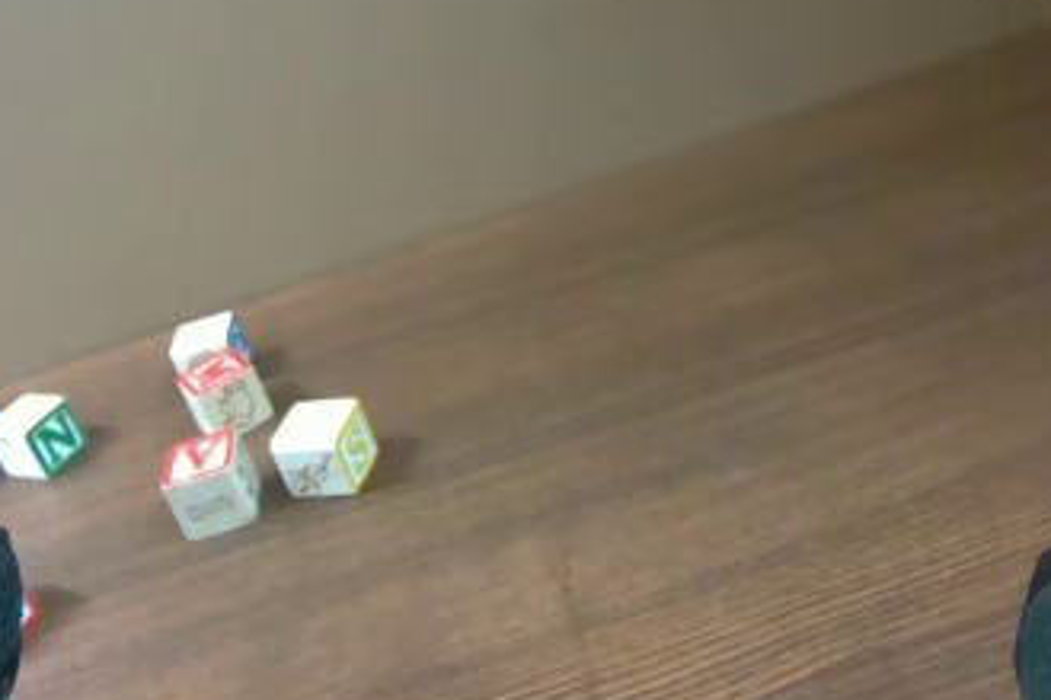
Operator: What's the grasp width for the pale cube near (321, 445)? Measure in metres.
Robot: 0.042
